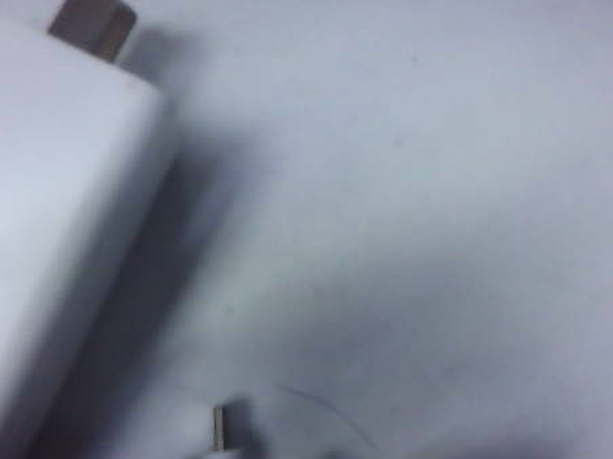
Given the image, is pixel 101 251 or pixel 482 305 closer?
pixel 101 251

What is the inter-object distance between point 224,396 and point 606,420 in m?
0.072

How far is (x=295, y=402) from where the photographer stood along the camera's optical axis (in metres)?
0.107

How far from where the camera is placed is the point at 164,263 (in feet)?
0.347

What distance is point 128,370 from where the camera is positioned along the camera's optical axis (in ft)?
0.339

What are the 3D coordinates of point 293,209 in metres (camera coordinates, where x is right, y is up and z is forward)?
(-0.002, 0.004, 0.110)

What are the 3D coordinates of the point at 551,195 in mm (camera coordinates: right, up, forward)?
(47, 7, 120)

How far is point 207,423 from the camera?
0.343ft

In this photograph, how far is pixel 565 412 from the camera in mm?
116

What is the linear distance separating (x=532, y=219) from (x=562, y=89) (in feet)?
0.088

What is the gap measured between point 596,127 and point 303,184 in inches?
2.37

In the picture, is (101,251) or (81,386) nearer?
(101,251)

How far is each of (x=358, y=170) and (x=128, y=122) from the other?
0.160 feet

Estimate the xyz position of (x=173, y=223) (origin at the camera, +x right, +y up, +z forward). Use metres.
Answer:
(-0.023, 0.001, 0.107)

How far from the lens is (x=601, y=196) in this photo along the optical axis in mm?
121

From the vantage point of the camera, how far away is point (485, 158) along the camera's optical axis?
0.118 m

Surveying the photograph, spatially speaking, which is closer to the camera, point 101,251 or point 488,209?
point 101,251

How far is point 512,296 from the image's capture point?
0.116m

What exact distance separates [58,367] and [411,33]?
8.5 cm

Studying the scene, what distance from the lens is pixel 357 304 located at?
111 millimetres

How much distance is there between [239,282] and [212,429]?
25 millimetres
